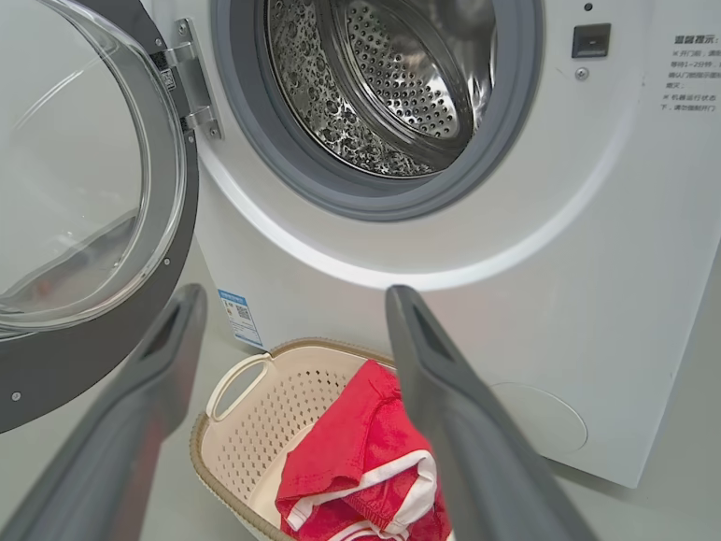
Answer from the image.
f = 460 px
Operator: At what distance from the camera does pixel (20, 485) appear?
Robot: 23.5 in.
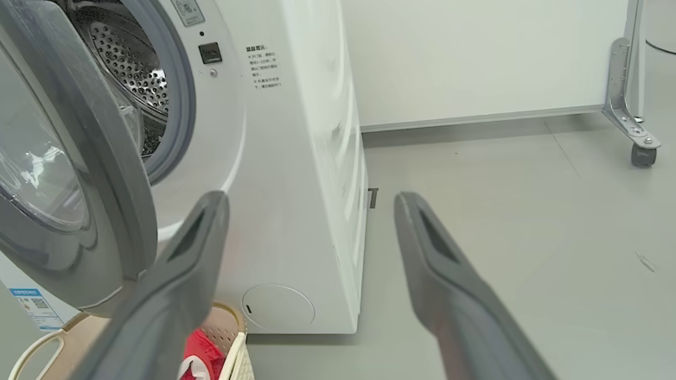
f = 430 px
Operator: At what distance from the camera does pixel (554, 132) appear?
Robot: 44.7 in.
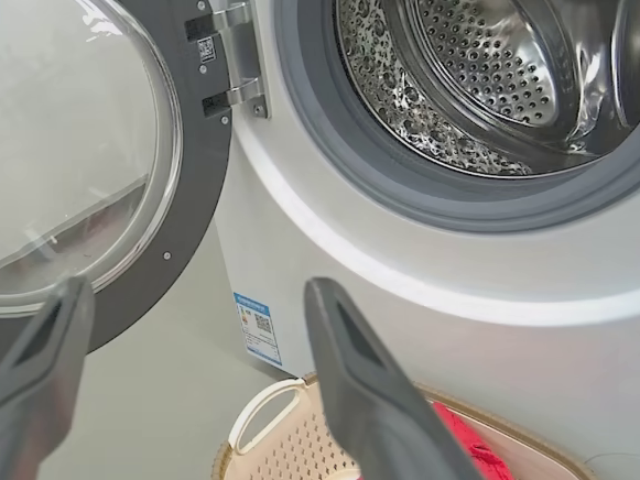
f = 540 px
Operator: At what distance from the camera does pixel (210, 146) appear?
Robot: 21.4 in.
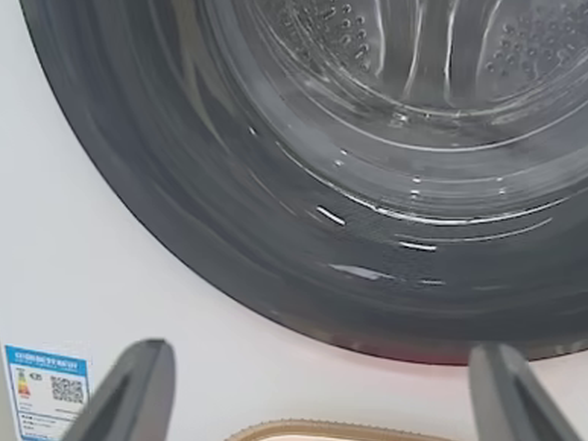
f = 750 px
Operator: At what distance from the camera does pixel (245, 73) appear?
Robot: 17.9 in.
